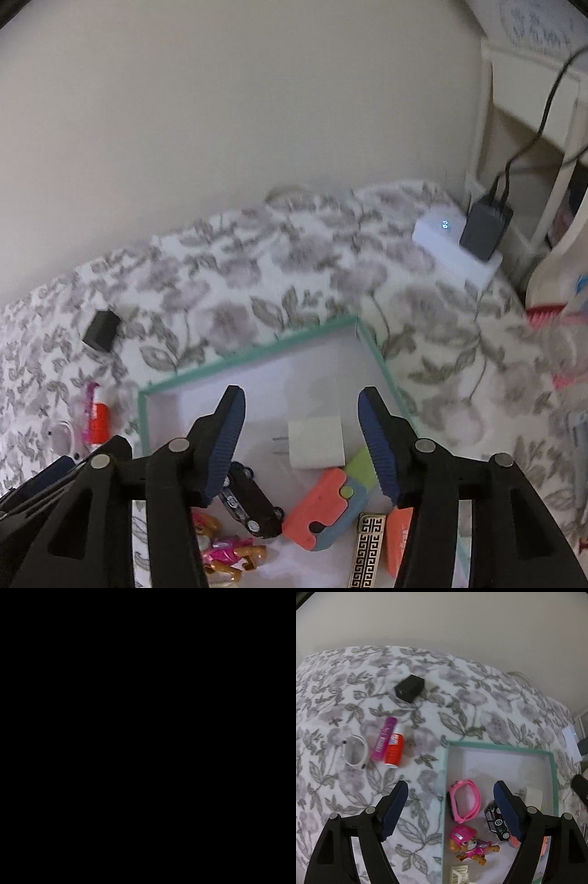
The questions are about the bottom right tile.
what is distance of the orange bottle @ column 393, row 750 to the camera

It's about 208 mm away.

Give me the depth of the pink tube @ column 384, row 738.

The pink tube @ column 384, row 738 sits about 224 mm away.

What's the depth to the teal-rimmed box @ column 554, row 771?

Estimated at 216 mm.

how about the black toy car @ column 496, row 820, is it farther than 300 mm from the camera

no

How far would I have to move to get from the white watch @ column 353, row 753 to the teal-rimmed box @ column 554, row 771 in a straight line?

Roughly 405 mm.

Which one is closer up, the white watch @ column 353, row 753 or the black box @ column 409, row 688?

The white watch is nearer the lens.

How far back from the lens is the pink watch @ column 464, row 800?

203 mm or so.

